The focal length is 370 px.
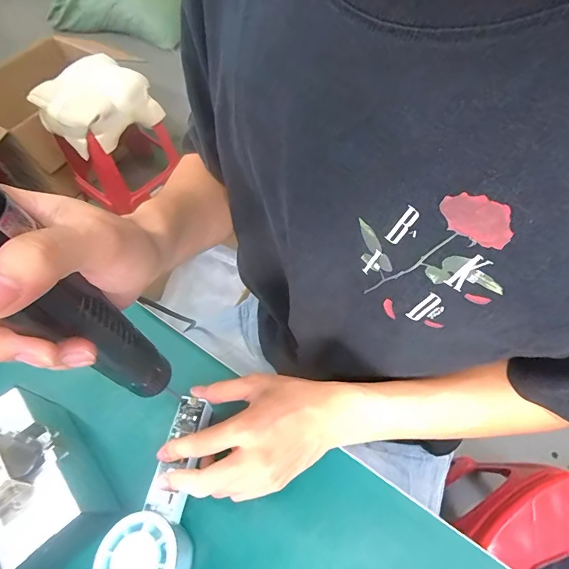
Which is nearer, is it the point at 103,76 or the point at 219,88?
the point at 219,88

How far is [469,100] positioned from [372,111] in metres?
0.05

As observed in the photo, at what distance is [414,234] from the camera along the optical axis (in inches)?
8.66

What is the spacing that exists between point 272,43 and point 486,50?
126mm

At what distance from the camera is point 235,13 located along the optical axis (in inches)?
9.49

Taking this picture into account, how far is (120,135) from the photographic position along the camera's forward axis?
1.20 meters

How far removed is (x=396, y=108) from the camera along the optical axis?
0.18m

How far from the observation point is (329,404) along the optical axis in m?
0.32

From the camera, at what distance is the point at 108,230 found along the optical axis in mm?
164

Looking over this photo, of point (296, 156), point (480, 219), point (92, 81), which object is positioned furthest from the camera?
point (92, 81)

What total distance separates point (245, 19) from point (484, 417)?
361mm

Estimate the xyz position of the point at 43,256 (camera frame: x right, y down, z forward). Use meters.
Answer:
(-0.089, -0.010, 0.136)

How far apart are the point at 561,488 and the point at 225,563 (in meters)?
0.56

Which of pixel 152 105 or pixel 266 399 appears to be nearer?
pixel 266 399

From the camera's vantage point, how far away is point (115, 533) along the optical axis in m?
0.27

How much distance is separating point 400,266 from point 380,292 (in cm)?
3.8

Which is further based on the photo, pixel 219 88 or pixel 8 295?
pixel 219 88

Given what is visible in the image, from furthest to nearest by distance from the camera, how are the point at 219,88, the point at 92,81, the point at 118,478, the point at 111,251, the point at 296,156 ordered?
the point at 92,81, the point at 118,478, the point at 219,88, the point at 296,156, the point at 111,251

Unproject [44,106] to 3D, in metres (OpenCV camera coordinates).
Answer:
(-0.767, -0.569, 1.174)

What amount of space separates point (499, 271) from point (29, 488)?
0.35m

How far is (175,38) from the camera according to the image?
2.12 meters

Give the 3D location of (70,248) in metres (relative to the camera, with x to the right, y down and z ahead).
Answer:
(-0.085, -0.014, 0.146)

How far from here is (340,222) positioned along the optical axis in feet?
0.84
